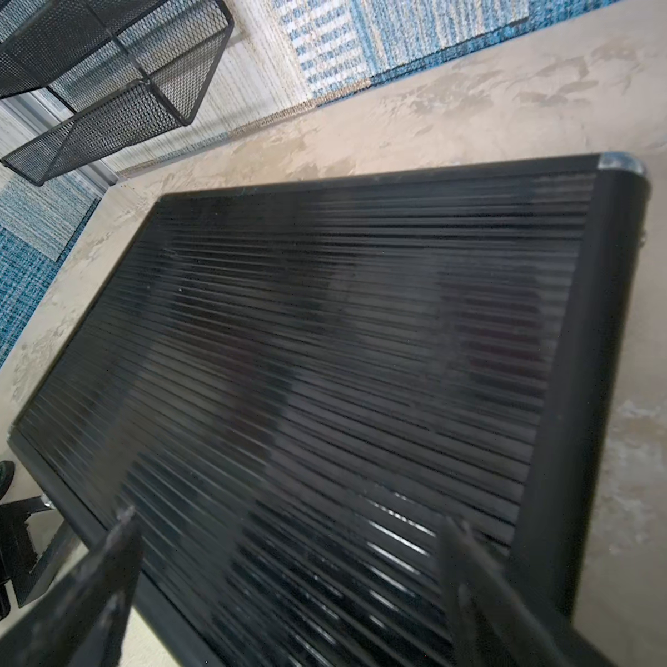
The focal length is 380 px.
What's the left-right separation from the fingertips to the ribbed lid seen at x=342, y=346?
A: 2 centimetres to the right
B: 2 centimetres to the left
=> A
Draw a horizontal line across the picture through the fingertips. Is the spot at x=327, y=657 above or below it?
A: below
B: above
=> A
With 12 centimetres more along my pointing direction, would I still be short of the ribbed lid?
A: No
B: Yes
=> A
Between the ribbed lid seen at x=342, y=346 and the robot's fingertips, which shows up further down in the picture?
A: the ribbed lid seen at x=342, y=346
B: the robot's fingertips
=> B
